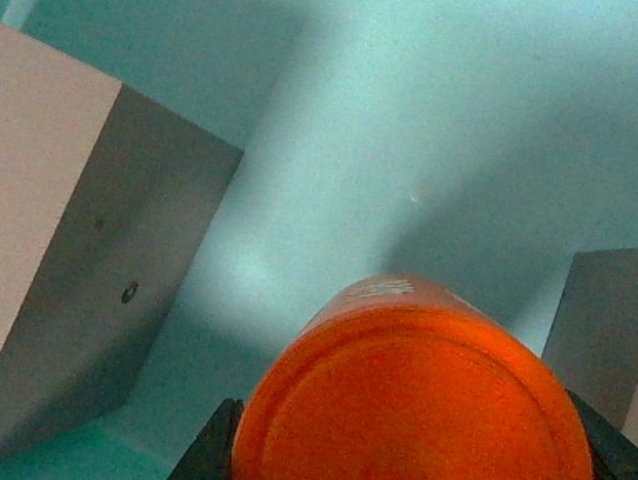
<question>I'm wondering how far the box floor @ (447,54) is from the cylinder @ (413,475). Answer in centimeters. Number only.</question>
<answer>15</answer>
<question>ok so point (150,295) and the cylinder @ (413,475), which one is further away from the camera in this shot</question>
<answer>point (150,295)</answer>
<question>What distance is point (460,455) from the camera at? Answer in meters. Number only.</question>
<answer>0.08</answer>
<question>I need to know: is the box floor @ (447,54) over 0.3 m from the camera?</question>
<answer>No</answer>
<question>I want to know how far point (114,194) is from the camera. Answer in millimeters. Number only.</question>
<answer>143</answer>
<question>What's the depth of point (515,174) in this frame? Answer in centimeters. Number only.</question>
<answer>20</answer>
